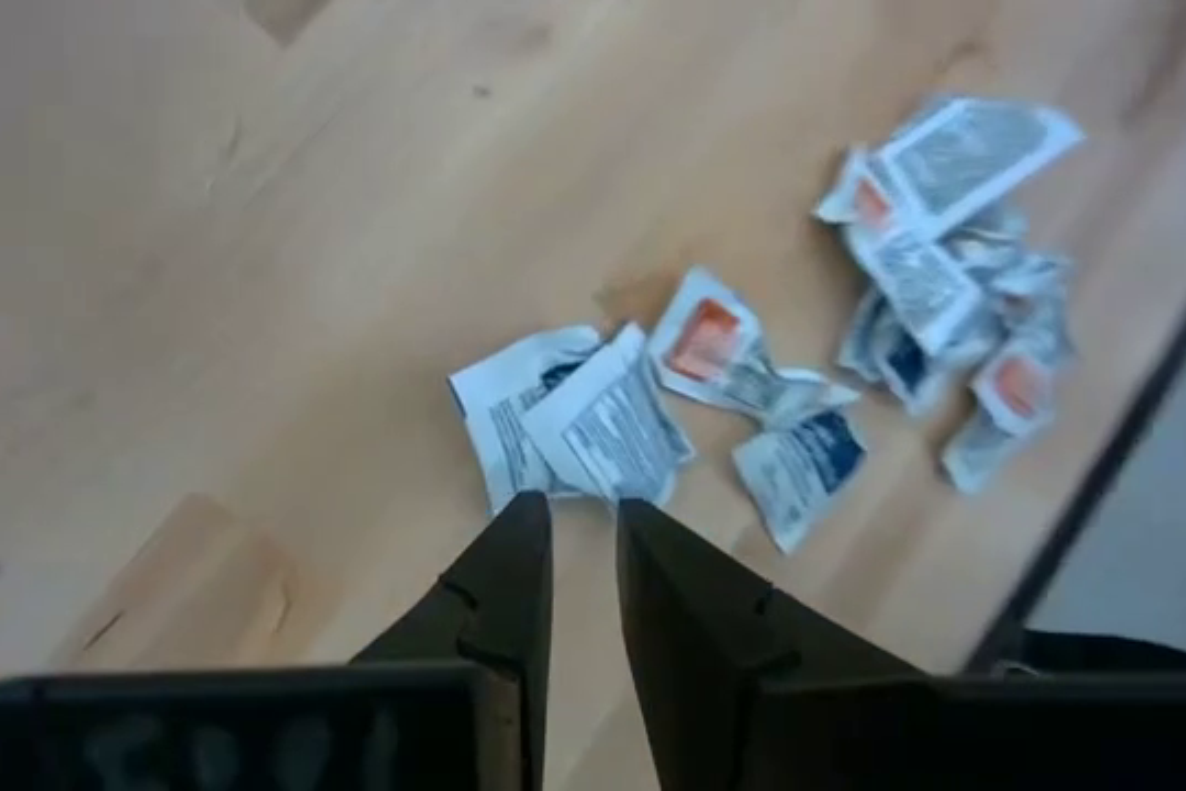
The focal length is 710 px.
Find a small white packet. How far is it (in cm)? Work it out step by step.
Location: (976, 146)
Edges: (944, 103), (1003, 196)
Size in pixels = sqrt((1003 - 944)^2 + (196 - 103)^2) = 110 px
Physical size ≈ 3.4 cm
Distance from the camera = focal length * physical size / size in pixels = 710 * 3.4 / 110 = 21.9 cm
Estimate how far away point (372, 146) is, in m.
0.150
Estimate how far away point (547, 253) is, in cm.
17.2
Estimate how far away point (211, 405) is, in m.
0.146
